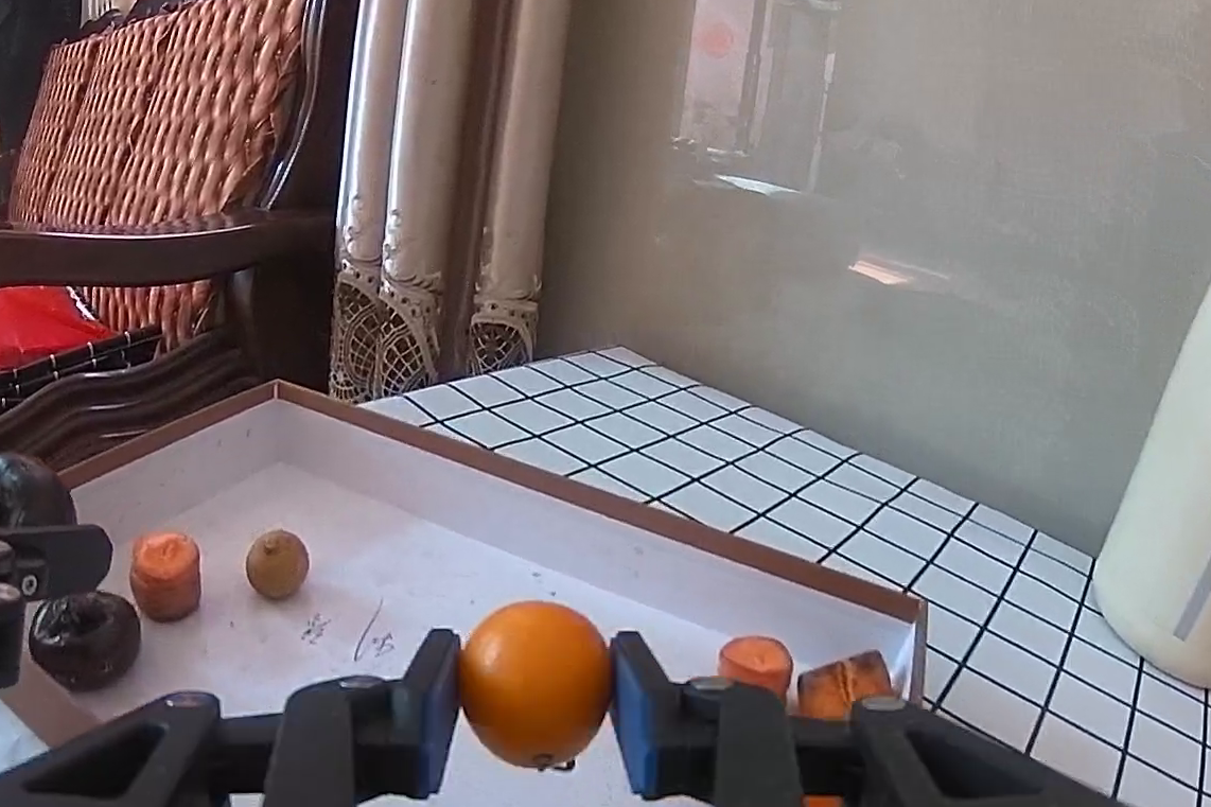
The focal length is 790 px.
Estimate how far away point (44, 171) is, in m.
1.466
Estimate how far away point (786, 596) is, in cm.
30.3
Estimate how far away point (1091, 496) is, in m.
0.440
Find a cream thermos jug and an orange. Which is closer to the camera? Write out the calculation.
Cream thermos jug: pixel (1188, 505), depth ~ 29.9 cm
Orange: pixel (533, 668), depth ~ 12.9 cm
Compare the depths: 12.9 < 29.9
Answer: orange
